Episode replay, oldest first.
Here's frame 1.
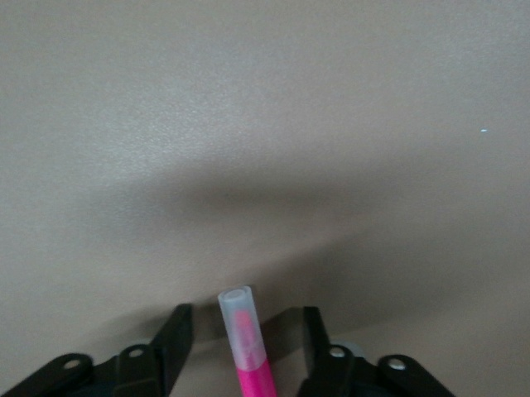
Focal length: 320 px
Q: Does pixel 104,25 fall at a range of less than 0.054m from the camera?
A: No.
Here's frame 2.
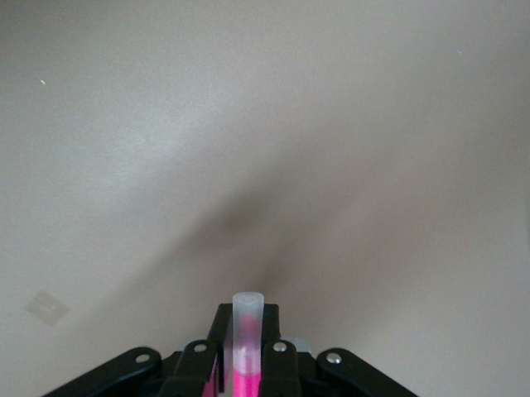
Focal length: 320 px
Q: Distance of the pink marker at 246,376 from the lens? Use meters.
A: 0.140
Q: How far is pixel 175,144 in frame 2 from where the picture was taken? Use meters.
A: 0.254
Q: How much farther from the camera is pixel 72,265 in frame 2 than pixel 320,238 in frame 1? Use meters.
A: 0.110
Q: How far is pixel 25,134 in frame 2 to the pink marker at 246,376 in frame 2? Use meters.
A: 0.232
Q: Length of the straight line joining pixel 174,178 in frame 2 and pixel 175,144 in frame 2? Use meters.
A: 0.027
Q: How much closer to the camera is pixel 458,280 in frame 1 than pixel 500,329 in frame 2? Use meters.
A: 0.172
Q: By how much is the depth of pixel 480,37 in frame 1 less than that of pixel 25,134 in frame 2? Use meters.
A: 0.100
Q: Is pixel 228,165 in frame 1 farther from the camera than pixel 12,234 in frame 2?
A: No.
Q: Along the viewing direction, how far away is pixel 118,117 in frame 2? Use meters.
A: 0.245
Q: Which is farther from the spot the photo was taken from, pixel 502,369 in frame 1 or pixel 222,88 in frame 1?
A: pixel 502,369 in frame 1
